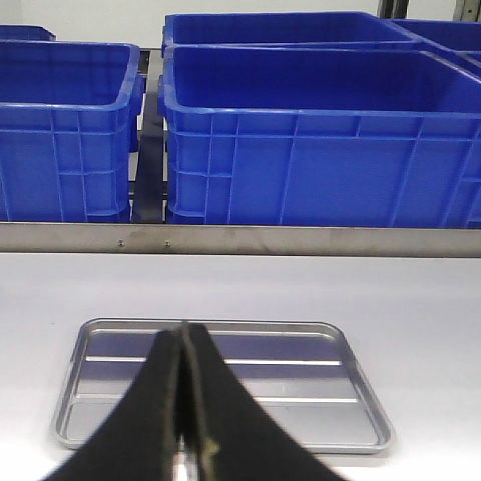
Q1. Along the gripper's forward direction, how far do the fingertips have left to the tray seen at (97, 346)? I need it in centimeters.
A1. The tray seen at (97, 346) is 27 cm ahead.

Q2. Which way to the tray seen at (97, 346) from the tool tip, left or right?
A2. Left, judging by the image.

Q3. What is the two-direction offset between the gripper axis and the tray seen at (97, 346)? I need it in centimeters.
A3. Move the gripper 7 cm to the left and 17 cm down.

